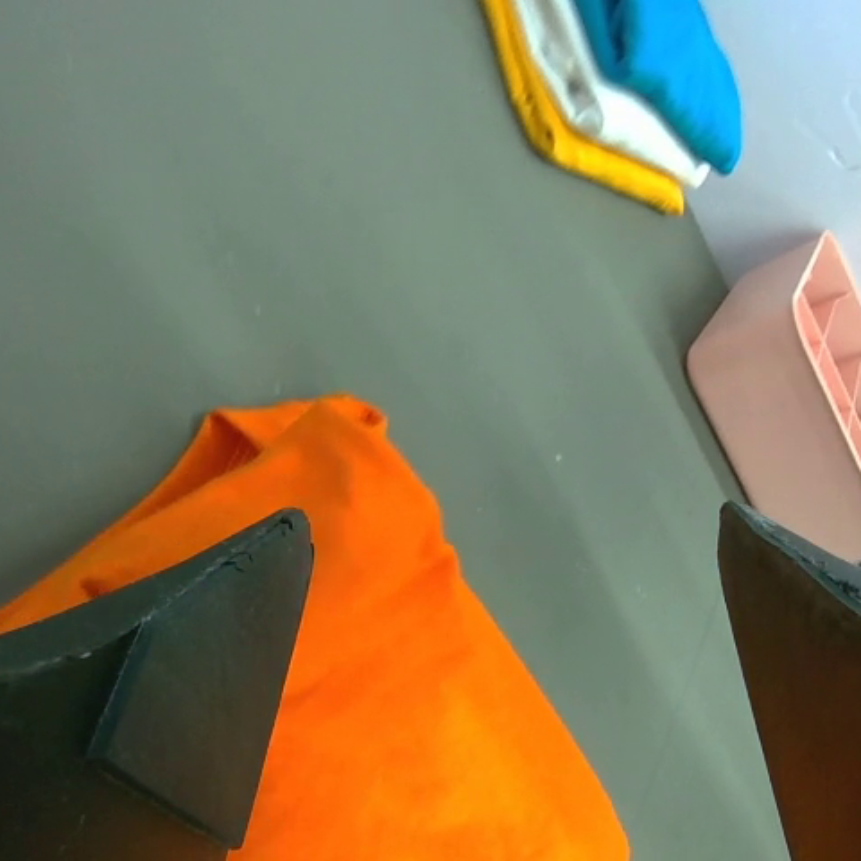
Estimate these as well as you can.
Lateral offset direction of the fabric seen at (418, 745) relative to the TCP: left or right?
Left
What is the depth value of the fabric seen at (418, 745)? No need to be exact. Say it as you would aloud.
One hundred eighty-nine millimetres
